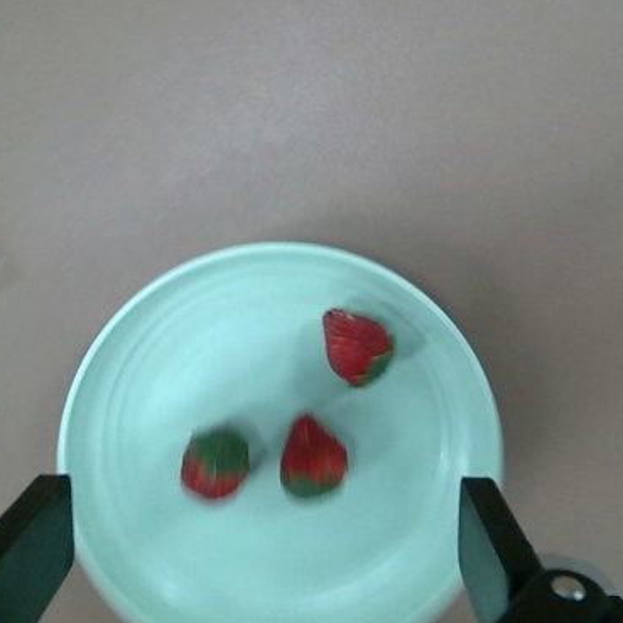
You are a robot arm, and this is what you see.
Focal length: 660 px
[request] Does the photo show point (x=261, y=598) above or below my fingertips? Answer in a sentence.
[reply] In the photo, point (x=261, y=598) is below the fingertips.
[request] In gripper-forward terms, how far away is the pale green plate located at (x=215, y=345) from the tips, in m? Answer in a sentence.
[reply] In the gripper's forward direction, the gap from the tips to the pale green plate located at (x=215, y=345) measures 0.147 meters.
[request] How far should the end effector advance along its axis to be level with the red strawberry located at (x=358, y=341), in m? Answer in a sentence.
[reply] The red strawberry located at (x=358, y=341) lies ahead of the gripper tips, along the gripper axis, by 0.125 meters.
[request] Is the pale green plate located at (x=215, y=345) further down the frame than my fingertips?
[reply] No.
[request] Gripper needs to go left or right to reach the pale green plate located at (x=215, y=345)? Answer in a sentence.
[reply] From the hand's current position, the pale green plate located at (x=215, y=345) is to the left.
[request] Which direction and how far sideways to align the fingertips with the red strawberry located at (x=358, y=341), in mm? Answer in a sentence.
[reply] With respect to the gripper tips, the lateral displacement of the red strawberry located at (x=358, y=341) is 32 millimeters to the right.
